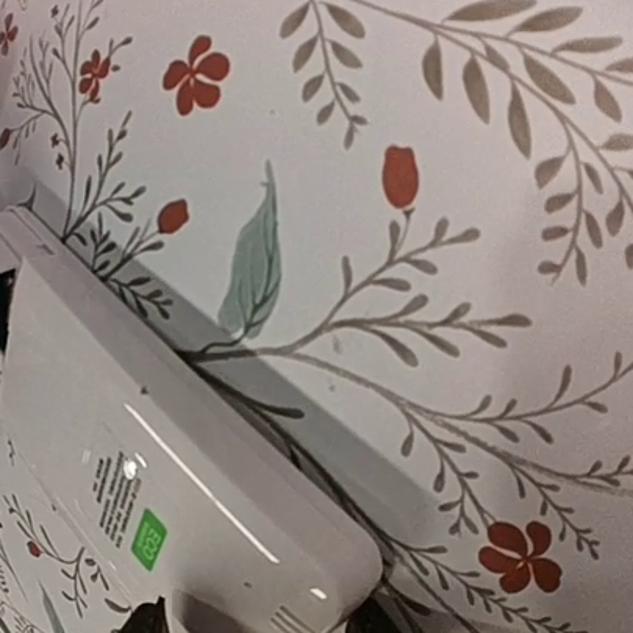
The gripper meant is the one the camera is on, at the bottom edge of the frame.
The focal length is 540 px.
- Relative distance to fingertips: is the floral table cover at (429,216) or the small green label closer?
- The small green label.
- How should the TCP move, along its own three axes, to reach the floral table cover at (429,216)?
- Right 2.5 cm, up 7.4 cm, forward 1.3 cm.
